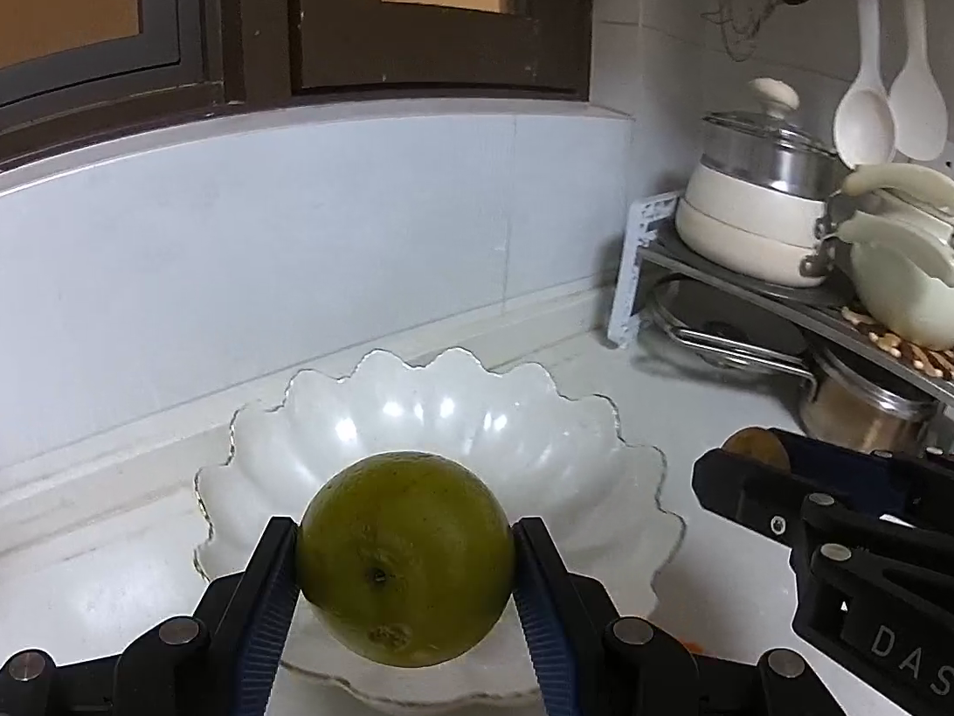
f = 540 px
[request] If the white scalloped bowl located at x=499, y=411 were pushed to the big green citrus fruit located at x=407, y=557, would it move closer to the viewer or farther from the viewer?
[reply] closer
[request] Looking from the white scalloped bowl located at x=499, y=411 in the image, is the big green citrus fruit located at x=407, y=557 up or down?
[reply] down
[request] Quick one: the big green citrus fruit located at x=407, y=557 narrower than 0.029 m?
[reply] no
